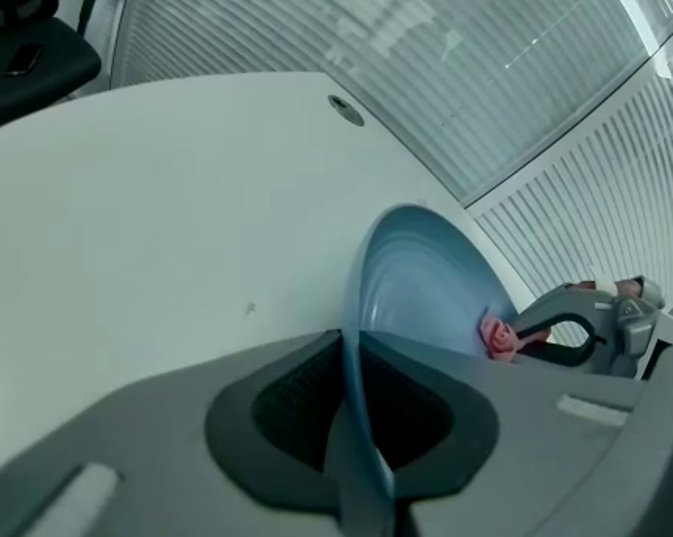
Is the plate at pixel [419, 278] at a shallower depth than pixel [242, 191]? no
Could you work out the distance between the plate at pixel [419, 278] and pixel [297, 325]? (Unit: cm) 10.0
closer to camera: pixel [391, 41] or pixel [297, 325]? pixel [297, 325]
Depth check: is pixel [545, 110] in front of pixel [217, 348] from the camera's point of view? no
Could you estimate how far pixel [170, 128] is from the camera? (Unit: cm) 11.1
